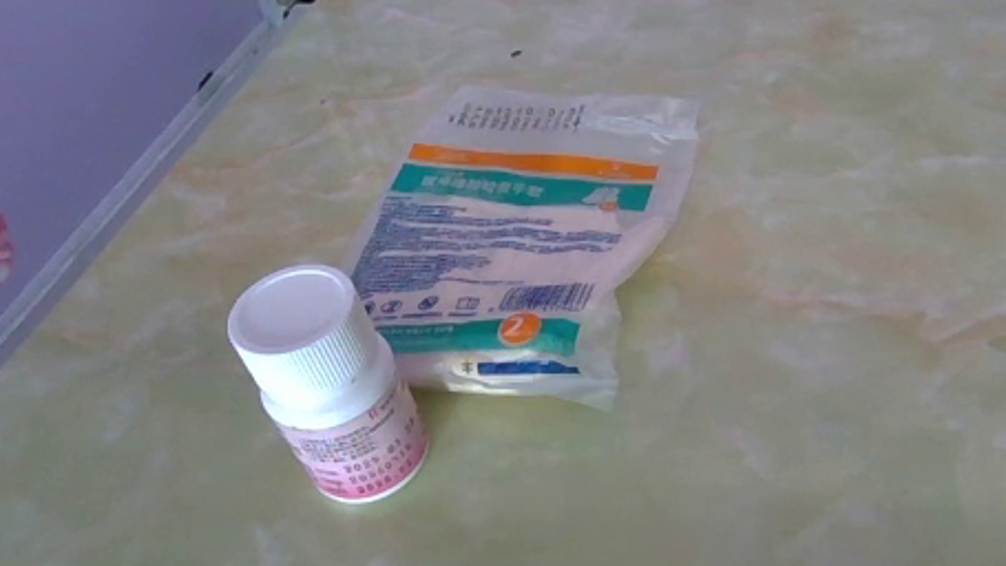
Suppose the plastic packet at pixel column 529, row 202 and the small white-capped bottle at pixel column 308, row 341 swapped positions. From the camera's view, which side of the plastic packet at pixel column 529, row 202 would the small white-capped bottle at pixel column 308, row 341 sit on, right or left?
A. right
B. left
A
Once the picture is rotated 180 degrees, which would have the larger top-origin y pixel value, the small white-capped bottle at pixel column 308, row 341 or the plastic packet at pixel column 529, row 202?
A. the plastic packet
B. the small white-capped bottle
A
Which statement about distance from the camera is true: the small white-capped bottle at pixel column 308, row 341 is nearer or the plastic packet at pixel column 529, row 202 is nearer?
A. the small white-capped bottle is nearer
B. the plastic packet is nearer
A
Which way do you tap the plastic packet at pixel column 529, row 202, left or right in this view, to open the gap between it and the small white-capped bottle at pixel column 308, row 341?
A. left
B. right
B
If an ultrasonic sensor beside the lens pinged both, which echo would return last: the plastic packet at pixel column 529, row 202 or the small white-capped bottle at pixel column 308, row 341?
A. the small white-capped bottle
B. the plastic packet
B
